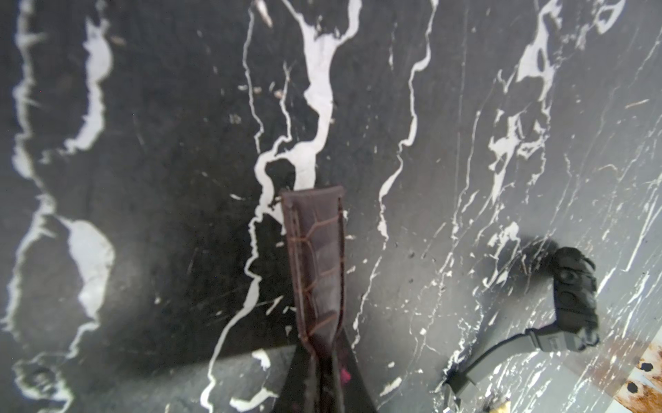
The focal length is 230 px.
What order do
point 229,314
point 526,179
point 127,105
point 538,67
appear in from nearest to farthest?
point 127,105 → point 229,314 → point 538,67 → point 526,179

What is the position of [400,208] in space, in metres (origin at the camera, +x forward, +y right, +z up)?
(0.096, 0.031, -0.002)

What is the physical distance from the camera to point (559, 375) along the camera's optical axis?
260 millimetres

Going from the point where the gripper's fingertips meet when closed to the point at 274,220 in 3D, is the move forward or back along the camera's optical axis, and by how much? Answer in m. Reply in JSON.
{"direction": "back", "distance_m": 0.020}

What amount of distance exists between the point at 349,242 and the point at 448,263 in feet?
0.208

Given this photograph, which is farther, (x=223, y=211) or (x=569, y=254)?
(x=569, y=254)

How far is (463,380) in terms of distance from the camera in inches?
6.23

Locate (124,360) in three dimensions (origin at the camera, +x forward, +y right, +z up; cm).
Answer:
(7.1, -6.2, -4.5)

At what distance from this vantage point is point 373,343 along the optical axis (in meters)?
0.114

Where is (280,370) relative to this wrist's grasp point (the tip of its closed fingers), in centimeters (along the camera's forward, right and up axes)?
(0.0, -1.9, -1.4)

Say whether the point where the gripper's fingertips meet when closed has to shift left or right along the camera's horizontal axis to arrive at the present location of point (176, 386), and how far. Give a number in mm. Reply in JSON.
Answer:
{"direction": "left", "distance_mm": 52}

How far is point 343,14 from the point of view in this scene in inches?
2.55

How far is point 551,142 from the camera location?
12.3 cm

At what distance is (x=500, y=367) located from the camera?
18.5 cm

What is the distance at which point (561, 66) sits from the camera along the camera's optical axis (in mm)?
107

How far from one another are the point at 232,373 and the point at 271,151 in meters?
0.079

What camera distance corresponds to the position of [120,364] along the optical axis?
0.232 feet

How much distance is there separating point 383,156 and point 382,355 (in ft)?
0.316

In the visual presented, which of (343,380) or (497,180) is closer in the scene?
(343,380)

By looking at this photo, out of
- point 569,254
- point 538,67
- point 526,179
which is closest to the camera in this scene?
point 538,67

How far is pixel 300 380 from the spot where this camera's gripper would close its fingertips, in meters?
0.032

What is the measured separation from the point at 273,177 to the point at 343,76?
0.117ft

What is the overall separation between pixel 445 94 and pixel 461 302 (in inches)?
4.34

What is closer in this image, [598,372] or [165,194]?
[165,194]

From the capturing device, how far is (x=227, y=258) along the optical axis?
7.3 centimetres

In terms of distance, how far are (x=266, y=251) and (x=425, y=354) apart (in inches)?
4.74

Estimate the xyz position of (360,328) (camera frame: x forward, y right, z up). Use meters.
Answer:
(0.106, 0.016, -0.054)
